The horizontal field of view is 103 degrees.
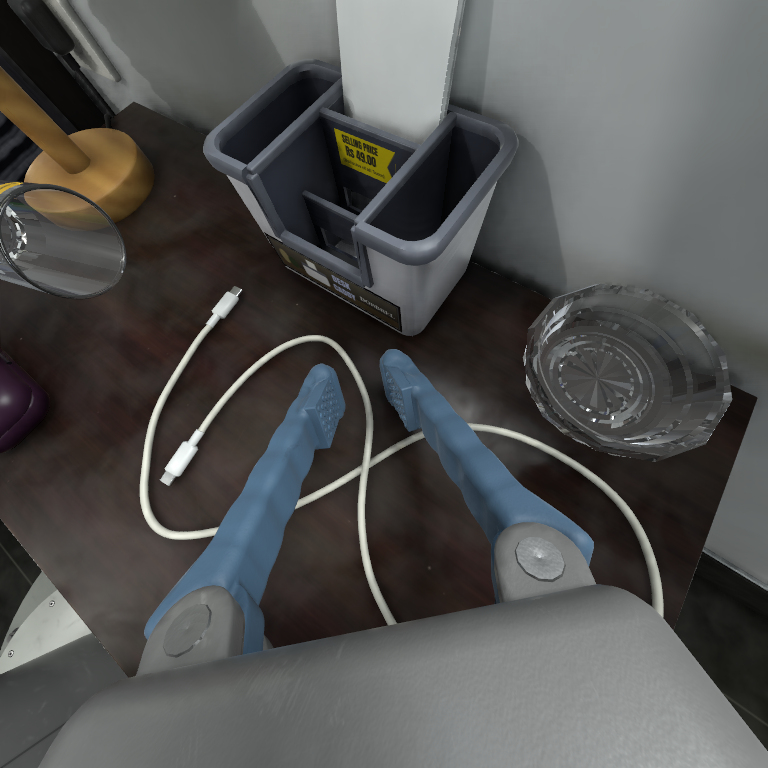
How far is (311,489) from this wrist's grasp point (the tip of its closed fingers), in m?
0.071

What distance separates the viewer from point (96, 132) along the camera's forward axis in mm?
272

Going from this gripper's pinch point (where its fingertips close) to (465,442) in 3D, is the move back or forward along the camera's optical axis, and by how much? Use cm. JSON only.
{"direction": "back", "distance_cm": 7.4}

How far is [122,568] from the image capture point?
173 mm

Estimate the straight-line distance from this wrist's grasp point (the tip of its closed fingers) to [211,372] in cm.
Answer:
11.3

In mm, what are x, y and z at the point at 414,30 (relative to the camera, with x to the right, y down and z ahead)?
(13, -149, 127)

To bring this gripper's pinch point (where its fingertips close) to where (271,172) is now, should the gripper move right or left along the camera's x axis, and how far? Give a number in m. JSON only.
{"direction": "left", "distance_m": 0.045}

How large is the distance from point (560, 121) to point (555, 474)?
6.94 inches

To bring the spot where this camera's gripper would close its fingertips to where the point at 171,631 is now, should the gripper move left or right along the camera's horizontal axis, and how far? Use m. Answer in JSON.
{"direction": "left", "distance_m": 0.032}

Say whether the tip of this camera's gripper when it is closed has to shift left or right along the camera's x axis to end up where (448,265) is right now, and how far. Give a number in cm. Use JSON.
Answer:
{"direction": "right", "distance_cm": 4.8}

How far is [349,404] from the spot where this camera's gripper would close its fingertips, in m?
0.025

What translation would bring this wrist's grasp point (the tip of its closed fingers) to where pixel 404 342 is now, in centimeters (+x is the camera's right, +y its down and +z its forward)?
(2.7, -2.7, 3.0)

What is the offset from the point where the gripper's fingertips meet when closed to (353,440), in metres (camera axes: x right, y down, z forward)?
(-0.006, 0.036, 0.011)

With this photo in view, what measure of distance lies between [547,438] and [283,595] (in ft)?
0.569

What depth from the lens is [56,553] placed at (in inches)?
7.04

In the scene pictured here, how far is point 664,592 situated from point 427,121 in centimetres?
26.4

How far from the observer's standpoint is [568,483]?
17.0 cm

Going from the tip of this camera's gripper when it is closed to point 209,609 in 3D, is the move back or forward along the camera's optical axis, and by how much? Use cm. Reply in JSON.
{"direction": "back", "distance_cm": 11.0}

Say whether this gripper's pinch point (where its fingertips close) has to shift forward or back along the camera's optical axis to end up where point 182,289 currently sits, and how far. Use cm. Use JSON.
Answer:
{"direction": "forward", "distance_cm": 5.9}

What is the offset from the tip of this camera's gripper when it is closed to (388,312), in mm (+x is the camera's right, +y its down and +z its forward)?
(16, -43, 11)
